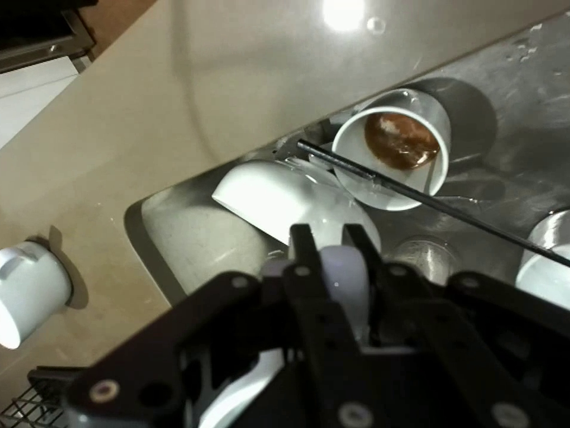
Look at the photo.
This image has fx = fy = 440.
Of the two, pixel (x=401, y=307) and pixel (x=47, y=196), which one is farther back?
Answer:
pixel (x=47, y=196)
the depth at pixel (x=331, y=131) (millimetres)? Just the number.
Answer:
377
Depth reading at pixel (x=143, y=248) (millimetres)? Just the number.
Answer:
362
Find the depth of pixel (x=216, y=122). Report lengths in millimetres. Just the number.
Answer:
251
